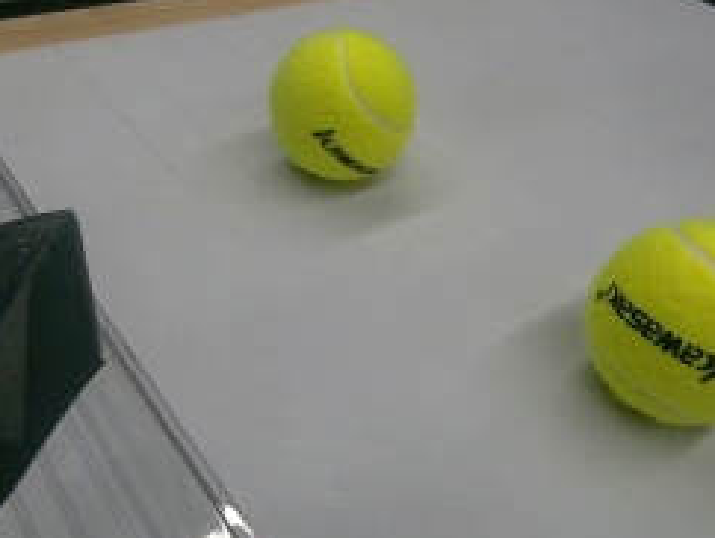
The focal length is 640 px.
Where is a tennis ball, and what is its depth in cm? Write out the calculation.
Position in the image: (669, 282)
Edges: (666, 224), (680, 425)
Apparent size = √((680 − 666)² + (425 − 224)²) = 201 px
Actual size ≈ 6.2 cm
Depth = focal length × actual size ÷ apparent size = 640 × 6.2 ÷ 201 = 19.7 cm
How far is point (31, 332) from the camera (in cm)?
7.2
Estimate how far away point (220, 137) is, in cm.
32.2
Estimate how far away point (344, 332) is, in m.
0.23
